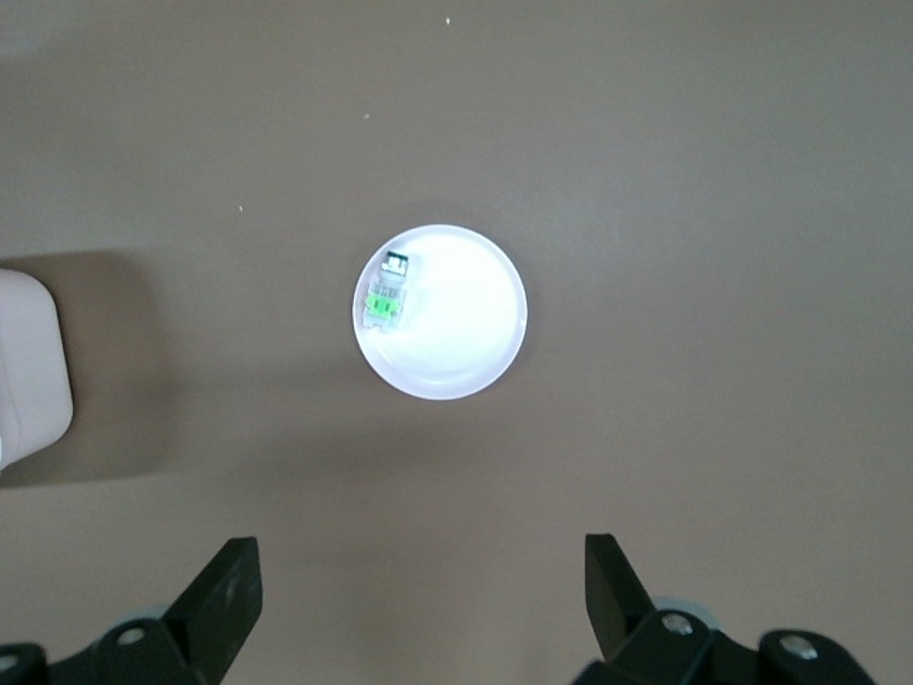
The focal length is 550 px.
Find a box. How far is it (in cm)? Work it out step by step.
Location: (29, 364)
Opposite edges: (37, 278), (37, 451)
Span in the image = 451 - 278 = 173 px
Actual span ~ 18.4 cm
Depth = focal length * actual span / span in the image = 550 * 18.4 / 173 = 58.5 cm
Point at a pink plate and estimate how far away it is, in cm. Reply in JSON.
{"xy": [457, 343], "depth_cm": 60.3}
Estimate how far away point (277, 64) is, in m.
0.58
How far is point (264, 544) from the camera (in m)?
0.64
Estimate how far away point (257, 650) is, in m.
0.65
